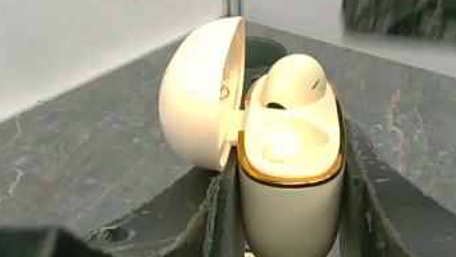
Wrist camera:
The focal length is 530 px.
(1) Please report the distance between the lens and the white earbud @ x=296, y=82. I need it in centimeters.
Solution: ~12.5 centimeters
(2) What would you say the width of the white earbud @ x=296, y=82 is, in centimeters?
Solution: ~1.5 centimeters
